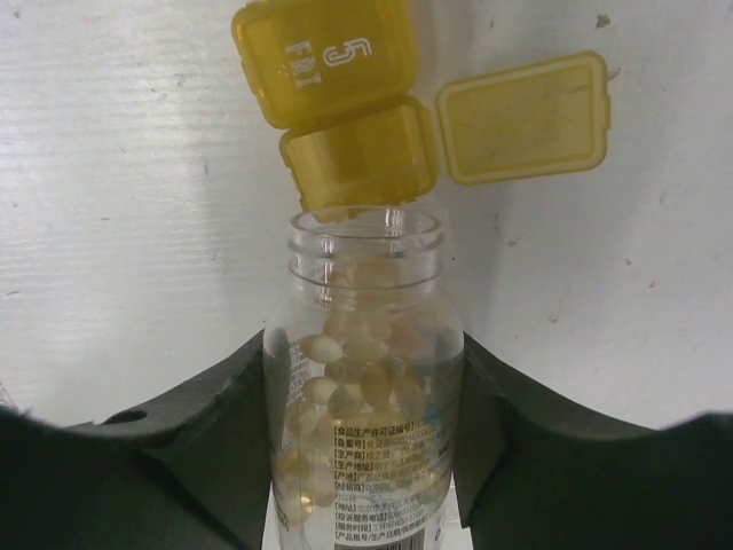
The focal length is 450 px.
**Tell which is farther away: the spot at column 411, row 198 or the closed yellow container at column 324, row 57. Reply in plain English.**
Between the spot at column 411, row 198 and the closed yellow container at column 324, row 57, the one lying at greater depth is the spot at column 411, row 198.

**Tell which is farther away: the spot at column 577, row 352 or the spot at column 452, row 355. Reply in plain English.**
Between the spot at column 577, row 352 and the spot at column 452, row 355, the one lying at greater depth is the spot at column 577, row 352.

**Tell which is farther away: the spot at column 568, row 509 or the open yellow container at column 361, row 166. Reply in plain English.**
Between the spot at column 568, row 509 and the open yellow container at column 361, row 166, the one lying at greater depth is the open yellow container at column 361, row 166.

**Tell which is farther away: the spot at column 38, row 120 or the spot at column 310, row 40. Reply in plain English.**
Between the spot at column 38, row 120 and the spot at column 310, row 40, the one lying at greater depth is the spot at column 38, row 120.

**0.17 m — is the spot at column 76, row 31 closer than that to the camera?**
Yes.

